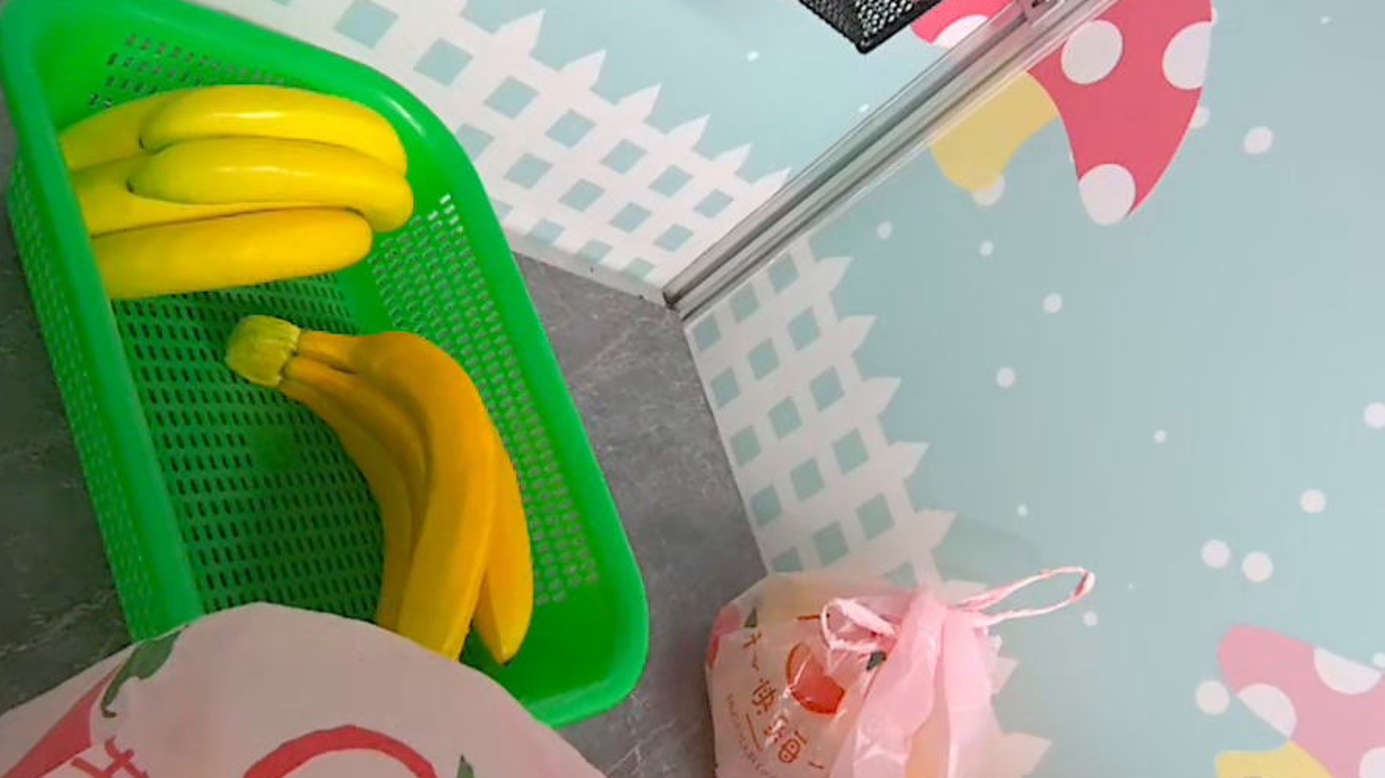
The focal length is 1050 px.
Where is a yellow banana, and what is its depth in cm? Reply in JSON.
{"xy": [217, 172], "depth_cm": 49.5}
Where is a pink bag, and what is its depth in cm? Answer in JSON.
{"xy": [850, 672], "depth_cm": 65.2}
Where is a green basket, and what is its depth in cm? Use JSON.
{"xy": [237, 516], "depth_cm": 52.1}
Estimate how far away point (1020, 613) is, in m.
0.819
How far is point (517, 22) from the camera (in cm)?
69.9
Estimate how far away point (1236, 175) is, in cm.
75.4
